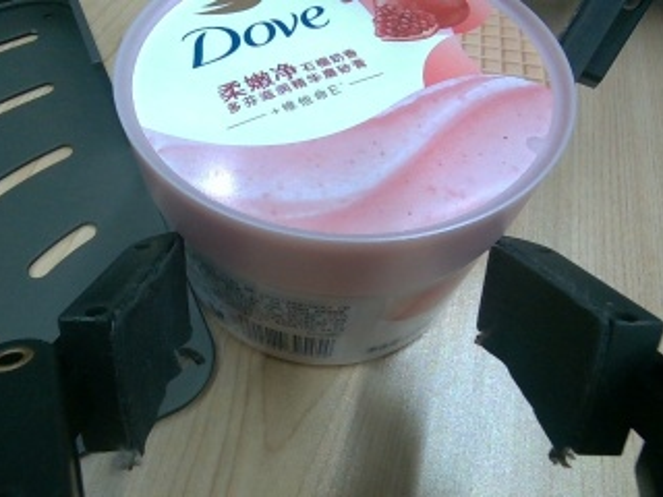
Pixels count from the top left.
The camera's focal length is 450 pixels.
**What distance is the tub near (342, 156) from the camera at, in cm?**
Approx. 7.3 centimetres

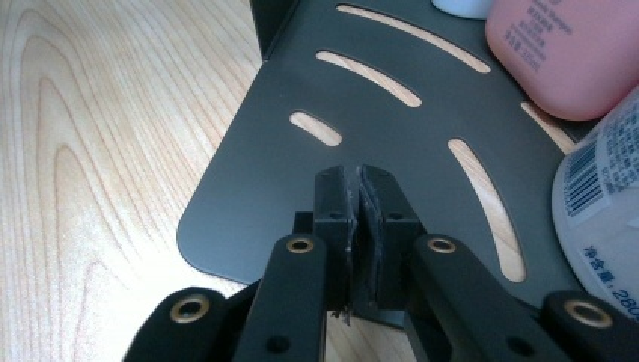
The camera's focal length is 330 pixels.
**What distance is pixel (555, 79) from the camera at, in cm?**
Approx. 11.7 centimetres

